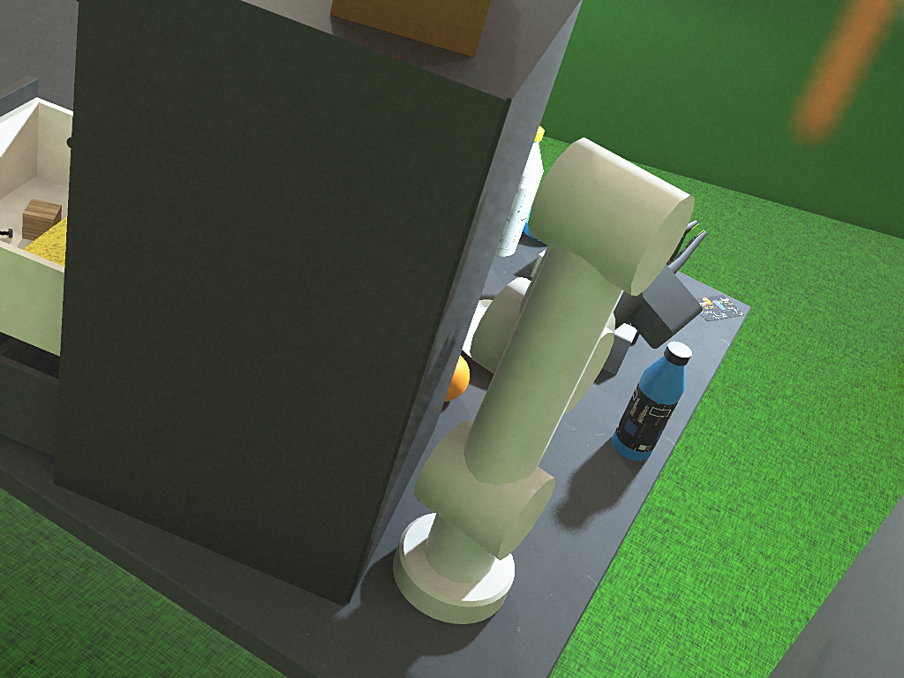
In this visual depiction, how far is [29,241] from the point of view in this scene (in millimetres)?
1083

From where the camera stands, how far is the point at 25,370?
99.0 cm

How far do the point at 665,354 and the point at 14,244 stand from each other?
2.396ft

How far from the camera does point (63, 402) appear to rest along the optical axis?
965 mm

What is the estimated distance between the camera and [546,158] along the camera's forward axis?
161.93 inches

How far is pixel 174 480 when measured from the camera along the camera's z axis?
38.55 inches

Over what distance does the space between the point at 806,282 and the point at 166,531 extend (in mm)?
3282

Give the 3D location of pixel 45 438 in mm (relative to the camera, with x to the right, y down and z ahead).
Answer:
(-403, 99, 1030)

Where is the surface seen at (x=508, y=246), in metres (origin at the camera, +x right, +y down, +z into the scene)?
(0.088, -0.142, 1.597)

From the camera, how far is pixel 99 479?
3.308 ft

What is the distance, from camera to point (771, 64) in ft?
13.207

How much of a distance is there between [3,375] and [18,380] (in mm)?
16

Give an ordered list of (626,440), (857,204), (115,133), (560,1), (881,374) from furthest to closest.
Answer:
1. (857,204)
2. (881,374)
3. (626,440)
4. (560,1)
5. (115,133)

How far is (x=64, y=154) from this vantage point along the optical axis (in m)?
1.153

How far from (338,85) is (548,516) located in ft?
2.046

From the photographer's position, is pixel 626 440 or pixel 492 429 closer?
pixel 492 429

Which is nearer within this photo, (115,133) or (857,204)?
(115,133)
